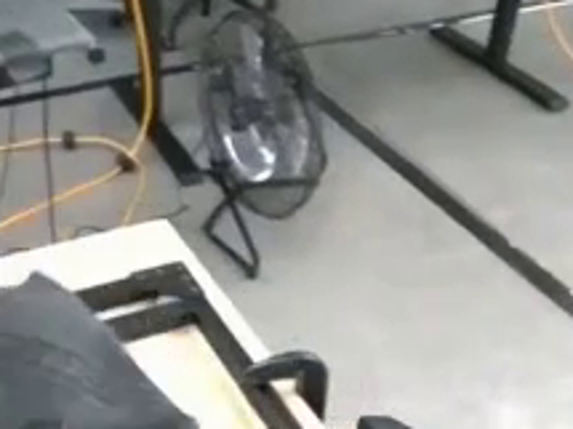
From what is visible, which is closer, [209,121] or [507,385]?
[507,385]

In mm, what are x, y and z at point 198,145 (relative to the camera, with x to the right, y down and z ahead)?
(-283, -214, 2730)

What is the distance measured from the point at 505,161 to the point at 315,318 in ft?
3.278

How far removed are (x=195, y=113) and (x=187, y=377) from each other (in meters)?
2.191

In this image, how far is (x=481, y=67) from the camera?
11.133 feet

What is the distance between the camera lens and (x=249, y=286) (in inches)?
87.93

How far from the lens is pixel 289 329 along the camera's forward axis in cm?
210.6

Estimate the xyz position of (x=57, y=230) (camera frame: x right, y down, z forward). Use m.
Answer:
(-0.641, 0.042, 2.356)

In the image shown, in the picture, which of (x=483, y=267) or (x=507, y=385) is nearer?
(x=507, y=385)

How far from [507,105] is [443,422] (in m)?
1.556

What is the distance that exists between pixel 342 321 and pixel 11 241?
921 millimetres

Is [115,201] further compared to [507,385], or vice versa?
[115,201]

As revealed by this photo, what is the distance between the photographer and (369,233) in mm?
2462

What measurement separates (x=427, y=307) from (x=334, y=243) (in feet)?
1.099

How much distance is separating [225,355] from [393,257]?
1617 millimetres

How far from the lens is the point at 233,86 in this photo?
2357 millimetres

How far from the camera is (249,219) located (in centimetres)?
249.0

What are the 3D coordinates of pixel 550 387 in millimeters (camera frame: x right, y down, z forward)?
(574, 388, 2002)

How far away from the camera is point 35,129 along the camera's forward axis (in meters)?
2.837

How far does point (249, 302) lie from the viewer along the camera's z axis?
2181 millimetres

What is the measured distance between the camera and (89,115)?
2.926 meters
